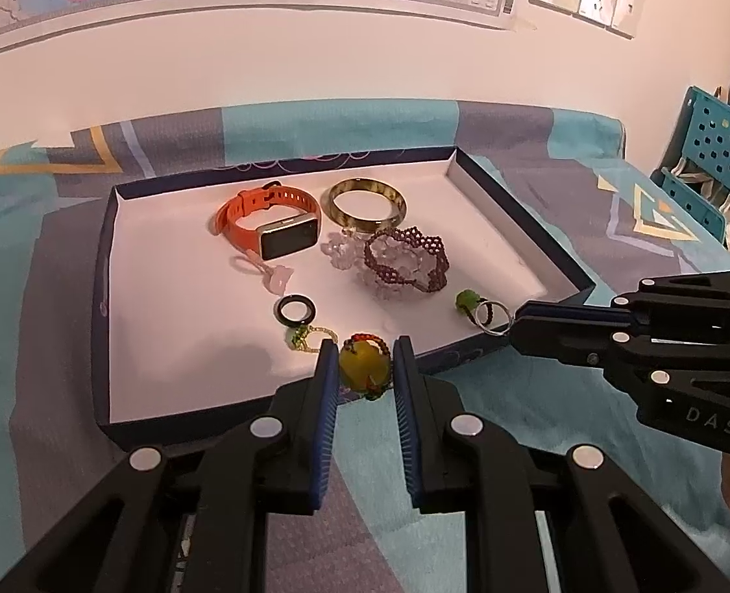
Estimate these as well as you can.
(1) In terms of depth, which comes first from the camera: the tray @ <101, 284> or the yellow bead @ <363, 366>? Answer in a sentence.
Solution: Between the tray @ <101, 284> and the yellow bead @ <363, 366>, the one that comes first in depth is the yellow bead.
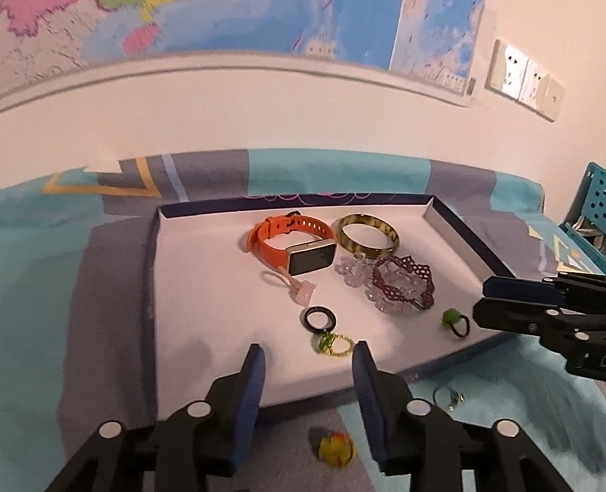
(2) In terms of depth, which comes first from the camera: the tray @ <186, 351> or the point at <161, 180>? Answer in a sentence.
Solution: Between the tray @ <186, 351> and the point at <161, 180>, the one that comes first in depth is the tray @ <186, 351>.
